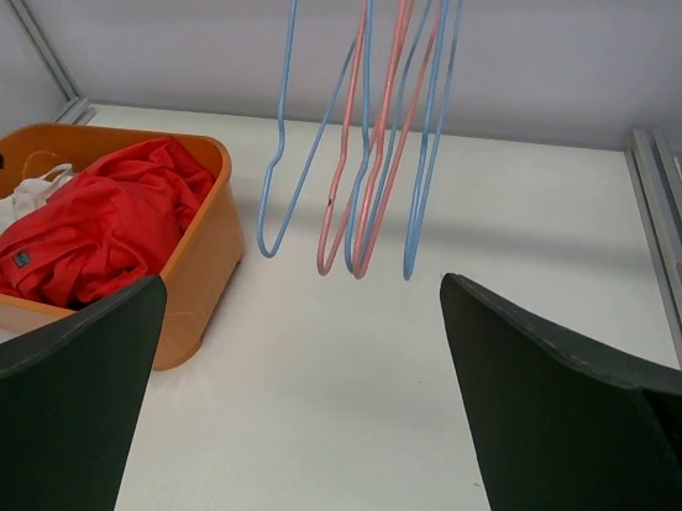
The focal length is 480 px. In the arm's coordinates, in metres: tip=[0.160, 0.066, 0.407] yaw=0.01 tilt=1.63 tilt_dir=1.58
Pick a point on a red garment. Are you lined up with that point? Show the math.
Red garment: pixel (110, 228)
Where the gripper would land if lowered vertically: below the picture
Error right in the picture ≈ -0.249 m
Error up in the picture ≈ 0.267 m
Picture right, in the arm's axes = (cos(yaw), sin(yaw)) = (cos(0.01), sin(0.01)) = (1.000, 0.010)
Picture up, in the arm's axes = (-sin(yaw), cos(yaw)) = (-0.010, 1.000)
Move = error right × picture right + error up × picture up = -0.249 × (1.000, 0.010) + 0.267 × (-0.010, 1.000) = (-0.252, 0.265) m
Target = tip + move = (0.160, 0.066) + (-0.252, 0.265) = (-0.092, 0.331) m
Distance to move = √((-0.252)² + 0.265²) = 0.366 m
Lined up (within 0.02 m)? 0.366 ≥ 0.02, so no
